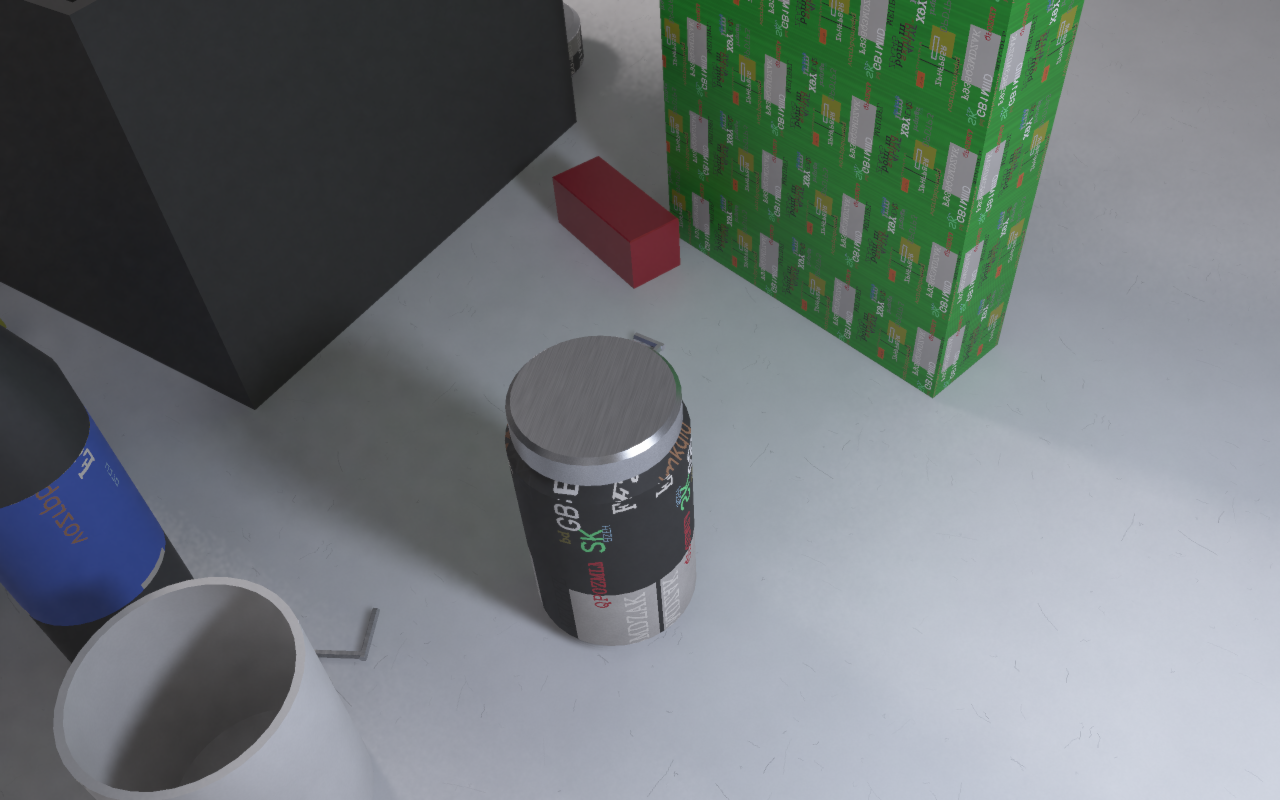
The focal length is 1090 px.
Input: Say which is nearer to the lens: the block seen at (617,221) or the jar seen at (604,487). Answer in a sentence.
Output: The jar is closer.
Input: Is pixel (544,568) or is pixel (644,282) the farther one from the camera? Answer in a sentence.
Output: Pixel (644,282) is further.
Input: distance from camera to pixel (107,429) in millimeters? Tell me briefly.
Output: Maybe 567 millimeters.
